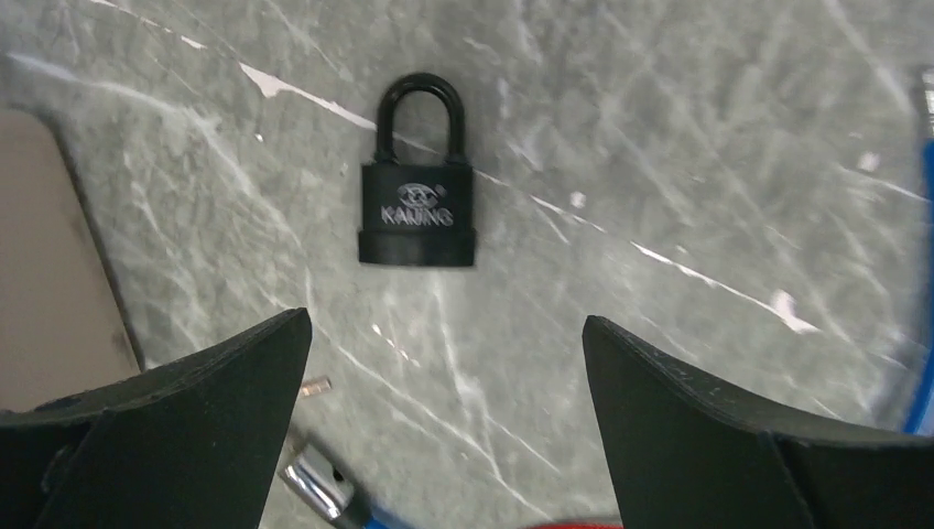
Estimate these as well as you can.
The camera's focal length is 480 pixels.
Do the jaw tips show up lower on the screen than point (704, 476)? No.
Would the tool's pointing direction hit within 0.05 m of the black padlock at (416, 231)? Yes.
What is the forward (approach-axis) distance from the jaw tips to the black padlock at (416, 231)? Approx. 2.8 in.
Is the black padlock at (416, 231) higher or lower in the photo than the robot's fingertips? Higher.
